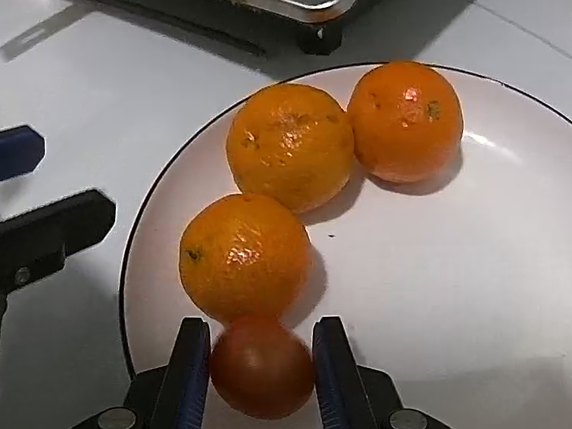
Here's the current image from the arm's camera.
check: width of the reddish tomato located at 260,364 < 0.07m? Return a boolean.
True
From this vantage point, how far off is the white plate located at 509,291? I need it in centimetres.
14.2cm
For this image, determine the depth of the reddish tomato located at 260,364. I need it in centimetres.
10.7cm
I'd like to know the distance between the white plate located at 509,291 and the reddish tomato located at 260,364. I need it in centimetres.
9.1cm
